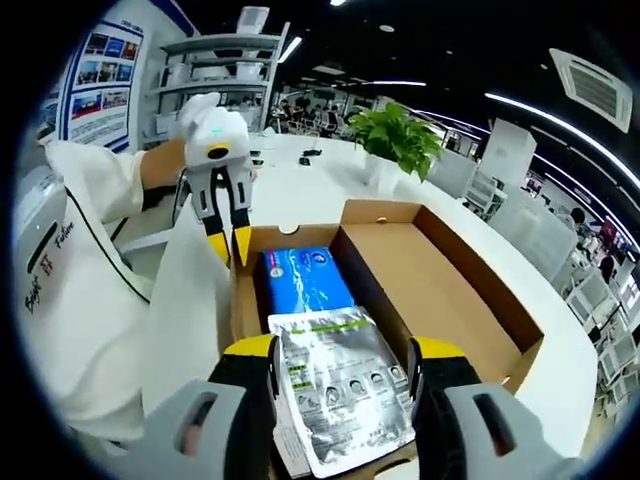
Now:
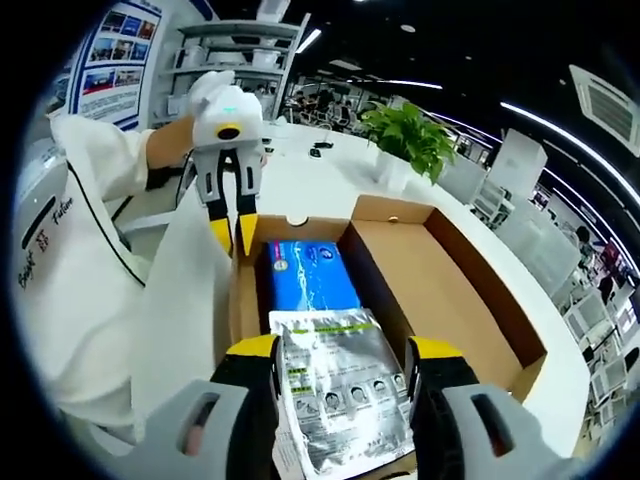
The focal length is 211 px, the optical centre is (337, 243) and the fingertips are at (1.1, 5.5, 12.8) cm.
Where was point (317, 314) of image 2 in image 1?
[313, 315]
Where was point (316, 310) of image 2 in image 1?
[312, 311]
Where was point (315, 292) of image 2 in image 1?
[310, 295]
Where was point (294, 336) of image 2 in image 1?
[293, 336]
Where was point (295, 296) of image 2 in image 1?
[292, 300]
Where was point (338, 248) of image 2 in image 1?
[330, 252]
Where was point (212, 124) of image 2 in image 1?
[202, 146]
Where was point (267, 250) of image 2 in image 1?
[263, 259]
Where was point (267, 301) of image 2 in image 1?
[266, 307]
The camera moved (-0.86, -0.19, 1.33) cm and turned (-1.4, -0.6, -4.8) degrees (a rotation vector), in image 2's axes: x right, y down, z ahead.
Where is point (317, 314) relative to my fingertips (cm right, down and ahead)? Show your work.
Match in image 1: (313, 315)
Lens distortion: small
With the camera's turn undone = (313, 315) rotated by (1.4, 0.6, 4.8) degrees = (310, 307)
Disparity in x = 310 - 317 = -7 px, too small to triangulate
Depth by eye ≈ 19.5 cm
Right of the camera ≈ -2.0 cm
Down from the camera ≈ 6.9 cm
From the fingertips = (right, down, depth) - fingertips = (-2.0, 6.9, 19.5) - (1.1, 5.5, 12.8) = (-3.1, 1.4, 6.7) cm
If I closed now, would that point be between the fingertips? no
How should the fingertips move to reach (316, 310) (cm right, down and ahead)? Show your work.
Match in image 1: (312, 311)
Lens distortion: small
With the camera's turn undone = (312, 311) rotated by (1.4, 0.6, 4.8) degrees = (309, 303)
Disparity in x = 309 - 316 = -7 px, too small to triangulate
Depth by eye ≈ 20.0 cm
Right of the camera ≈ -2.1 cm
Down from the camera ≈ 6.6 cm
From the fingertips = (right, down, depth) - fingertips = (-2.1, 6.6, 20.0) - (1.1, 5.5, 12.8) = (-3.2, 1.1, 7.2) cm
If I closed now, would that point be between the fingertips? no
